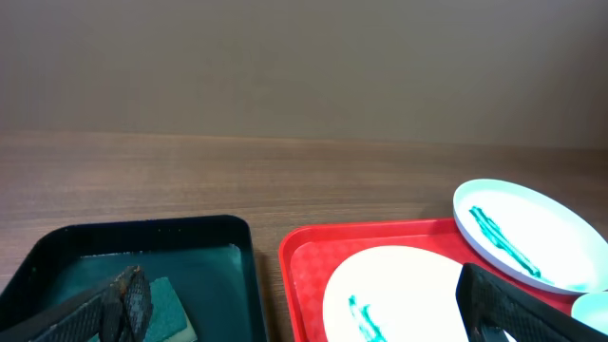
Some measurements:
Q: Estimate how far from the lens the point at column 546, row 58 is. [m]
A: 0.628 m
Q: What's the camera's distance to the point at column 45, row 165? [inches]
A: 17.3 in
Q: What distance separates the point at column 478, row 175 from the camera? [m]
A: 0.573 m
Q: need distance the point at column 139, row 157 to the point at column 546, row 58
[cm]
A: 80.4 cm
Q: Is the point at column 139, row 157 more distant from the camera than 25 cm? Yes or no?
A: yes
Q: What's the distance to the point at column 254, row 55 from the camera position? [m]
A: 0.529 m
